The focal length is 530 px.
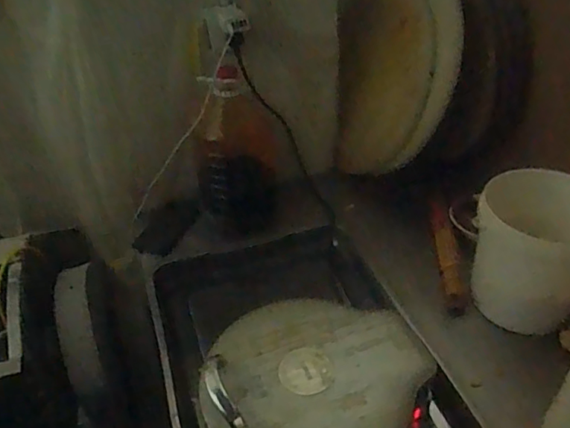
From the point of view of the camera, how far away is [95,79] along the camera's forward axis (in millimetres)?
1064

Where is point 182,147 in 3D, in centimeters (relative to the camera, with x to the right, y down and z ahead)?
(-19.7, -12.9, 103.2)

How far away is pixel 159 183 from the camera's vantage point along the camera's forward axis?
1.106 m

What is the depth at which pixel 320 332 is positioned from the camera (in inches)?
29.08

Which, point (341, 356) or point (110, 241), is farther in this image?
point (110, 241)

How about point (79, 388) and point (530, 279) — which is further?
point (79, 388)

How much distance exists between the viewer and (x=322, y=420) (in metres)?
0.639

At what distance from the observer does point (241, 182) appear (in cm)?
106.2

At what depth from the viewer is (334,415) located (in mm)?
642

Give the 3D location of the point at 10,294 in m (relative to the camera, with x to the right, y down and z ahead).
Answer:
(-0.522, 0.152, 1.015)

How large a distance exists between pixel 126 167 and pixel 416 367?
75.0cm

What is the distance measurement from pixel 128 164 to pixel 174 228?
0.584 feet

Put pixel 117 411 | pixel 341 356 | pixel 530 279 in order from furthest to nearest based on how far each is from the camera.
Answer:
pixel 117 411 → pixel 530 279 → pixel 341 356

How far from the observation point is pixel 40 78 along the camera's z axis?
1044mm

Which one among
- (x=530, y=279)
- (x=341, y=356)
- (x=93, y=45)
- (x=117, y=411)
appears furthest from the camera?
(x=117, y=411)

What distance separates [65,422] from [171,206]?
487 millimetres

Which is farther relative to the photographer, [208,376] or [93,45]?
[93,45]

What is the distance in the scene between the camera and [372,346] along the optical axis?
0.715 metres

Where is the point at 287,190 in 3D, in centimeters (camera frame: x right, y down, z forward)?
(0.5, -4.9, 111.4)

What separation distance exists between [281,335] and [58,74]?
0.681 m

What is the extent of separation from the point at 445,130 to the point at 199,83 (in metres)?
0.494

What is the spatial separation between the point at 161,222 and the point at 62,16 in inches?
16.82

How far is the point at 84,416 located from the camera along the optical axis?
1092 mm
